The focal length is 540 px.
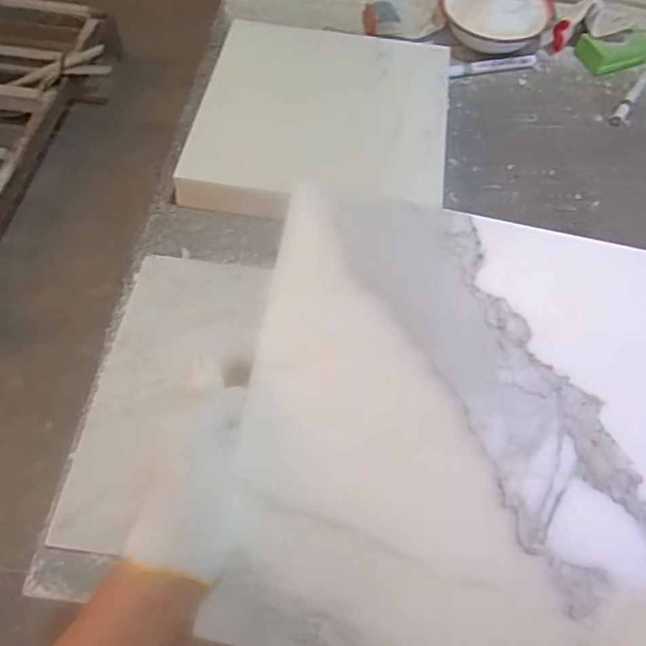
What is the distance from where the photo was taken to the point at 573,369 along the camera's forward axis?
1.125 ft

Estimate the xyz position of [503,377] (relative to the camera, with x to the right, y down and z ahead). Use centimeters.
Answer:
(11.4, 3.5, 34.4)

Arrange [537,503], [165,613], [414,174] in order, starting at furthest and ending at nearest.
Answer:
1. [414,174]
2. [537,503]
3. [165,613]

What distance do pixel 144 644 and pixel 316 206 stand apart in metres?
0.269

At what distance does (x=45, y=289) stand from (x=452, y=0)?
126.4cm

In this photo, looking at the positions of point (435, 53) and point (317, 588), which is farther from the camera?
point (435, 53)

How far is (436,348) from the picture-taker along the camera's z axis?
350 mm

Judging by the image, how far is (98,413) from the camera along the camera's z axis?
50.8cm

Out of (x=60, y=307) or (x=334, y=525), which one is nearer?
(x=334, y=525)

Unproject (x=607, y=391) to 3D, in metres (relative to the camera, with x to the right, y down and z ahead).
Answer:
(0.178, 0.043, 0.340)

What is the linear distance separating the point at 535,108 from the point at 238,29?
16.58 inches

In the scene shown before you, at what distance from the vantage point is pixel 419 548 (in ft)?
1.135

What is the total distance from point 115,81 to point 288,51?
52.41 inches

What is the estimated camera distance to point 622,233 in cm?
65.3

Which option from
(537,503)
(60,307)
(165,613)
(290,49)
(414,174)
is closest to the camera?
(165,613)

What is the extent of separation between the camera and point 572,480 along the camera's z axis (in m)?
0.343

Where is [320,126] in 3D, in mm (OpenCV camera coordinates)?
(-3, -236, 652)

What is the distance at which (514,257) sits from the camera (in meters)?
0.343

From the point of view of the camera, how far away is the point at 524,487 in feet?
1.124

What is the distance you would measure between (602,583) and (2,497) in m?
1.308

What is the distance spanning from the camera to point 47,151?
167.5 centimetres

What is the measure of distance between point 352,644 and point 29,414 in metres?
1.252

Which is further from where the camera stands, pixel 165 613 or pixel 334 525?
pixel 334 525
